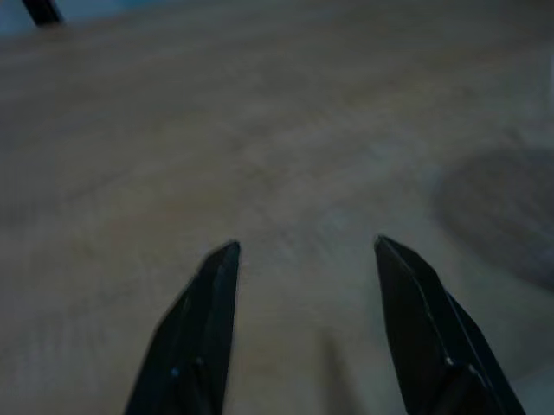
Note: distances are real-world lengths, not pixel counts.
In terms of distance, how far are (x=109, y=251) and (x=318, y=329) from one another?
143mm

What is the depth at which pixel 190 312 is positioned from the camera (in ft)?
0.245

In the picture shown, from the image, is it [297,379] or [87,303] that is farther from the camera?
[87,303]

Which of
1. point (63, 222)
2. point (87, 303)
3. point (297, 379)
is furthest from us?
point (63, 222)

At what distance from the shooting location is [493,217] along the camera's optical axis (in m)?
0.222

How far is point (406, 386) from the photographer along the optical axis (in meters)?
0.079

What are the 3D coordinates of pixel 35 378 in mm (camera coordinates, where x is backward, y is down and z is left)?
(-170, 84, 118)

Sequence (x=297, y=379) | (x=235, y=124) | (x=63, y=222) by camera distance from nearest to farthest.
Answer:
(x=297, y=379) → (x=63, y=222) → (x=235, y=124)

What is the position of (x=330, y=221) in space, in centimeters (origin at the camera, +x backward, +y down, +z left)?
(-22.9, 1.1, -3.3)

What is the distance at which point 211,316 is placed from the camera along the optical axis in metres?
0.074

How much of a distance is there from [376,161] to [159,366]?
234 millimetres

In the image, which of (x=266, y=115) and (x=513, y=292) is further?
(x=266, y=115)

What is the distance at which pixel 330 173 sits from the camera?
263 mm

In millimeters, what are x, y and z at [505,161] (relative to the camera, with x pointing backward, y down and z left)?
(-256, -32, -166)

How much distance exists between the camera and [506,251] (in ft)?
0.666

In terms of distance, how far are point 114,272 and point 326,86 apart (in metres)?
0.266

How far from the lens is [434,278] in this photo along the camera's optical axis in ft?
0.267

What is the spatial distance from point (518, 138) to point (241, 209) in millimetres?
220

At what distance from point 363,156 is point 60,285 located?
22.3 cm

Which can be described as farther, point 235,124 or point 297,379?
point 235,124

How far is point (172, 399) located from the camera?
0.061 metres

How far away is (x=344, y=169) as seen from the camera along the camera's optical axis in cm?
26.4

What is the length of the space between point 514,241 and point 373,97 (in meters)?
0.186
